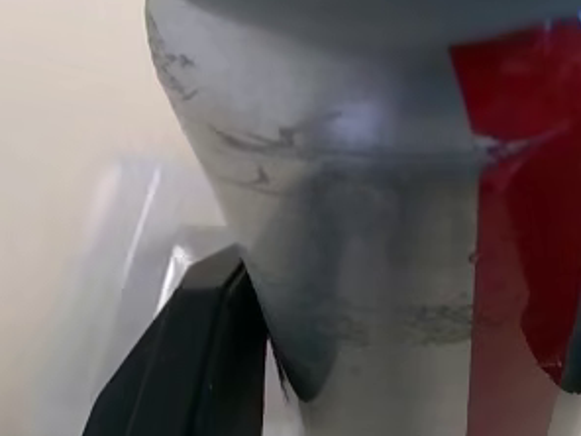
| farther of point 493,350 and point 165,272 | point 165,272 |
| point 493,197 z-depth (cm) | 7.3 |
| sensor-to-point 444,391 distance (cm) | 9.9 |
